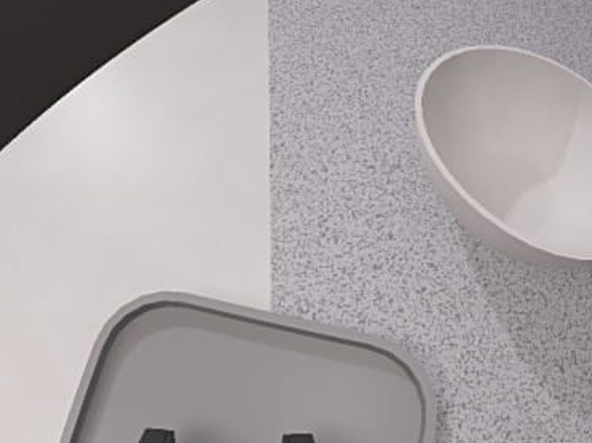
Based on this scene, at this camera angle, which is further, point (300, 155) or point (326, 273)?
point (300, 155)

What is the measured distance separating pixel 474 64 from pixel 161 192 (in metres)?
0.184

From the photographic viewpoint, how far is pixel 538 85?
0.237 meters

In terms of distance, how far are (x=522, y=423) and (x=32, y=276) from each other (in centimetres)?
25.1

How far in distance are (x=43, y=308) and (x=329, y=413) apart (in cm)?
14.8

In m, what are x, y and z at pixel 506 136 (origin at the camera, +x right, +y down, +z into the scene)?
(0.124, -0.052, 0.252)

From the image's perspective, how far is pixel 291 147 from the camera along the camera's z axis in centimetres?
25.3

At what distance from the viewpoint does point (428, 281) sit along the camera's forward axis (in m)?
0.211

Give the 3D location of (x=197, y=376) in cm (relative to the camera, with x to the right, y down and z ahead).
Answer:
(-4.1, 6.5, 18.4)

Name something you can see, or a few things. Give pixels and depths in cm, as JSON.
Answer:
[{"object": "bowl", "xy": [532, 156], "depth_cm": 24.7}]

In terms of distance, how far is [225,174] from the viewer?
0.246m

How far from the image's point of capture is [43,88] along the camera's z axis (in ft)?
1.669

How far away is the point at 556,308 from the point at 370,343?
102mm

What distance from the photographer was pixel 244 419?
17.5 cm

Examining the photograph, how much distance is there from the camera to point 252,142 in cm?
25.8

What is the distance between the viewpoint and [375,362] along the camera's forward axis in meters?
0.188
